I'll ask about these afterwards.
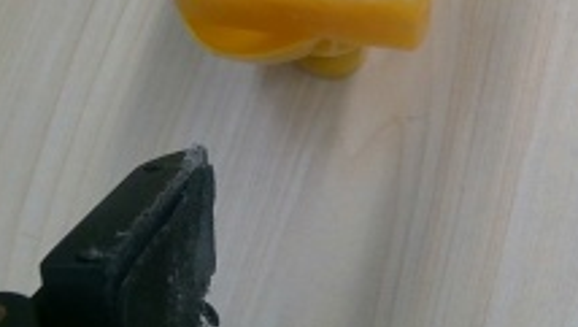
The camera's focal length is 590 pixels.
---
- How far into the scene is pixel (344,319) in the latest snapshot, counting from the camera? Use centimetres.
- about 20.4 centimetres
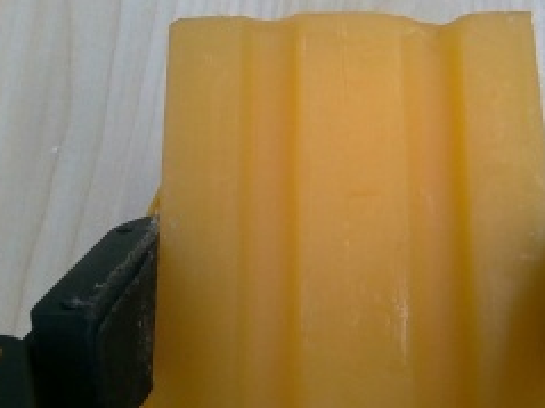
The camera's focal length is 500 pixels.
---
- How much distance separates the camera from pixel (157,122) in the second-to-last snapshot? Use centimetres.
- about 23.4 centimetres
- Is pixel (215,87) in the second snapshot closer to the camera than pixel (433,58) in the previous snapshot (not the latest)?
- yep
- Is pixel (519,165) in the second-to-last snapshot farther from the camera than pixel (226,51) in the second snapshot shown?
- yep
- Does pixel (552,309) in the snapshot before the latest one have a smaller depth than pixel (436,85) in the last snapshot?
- nope
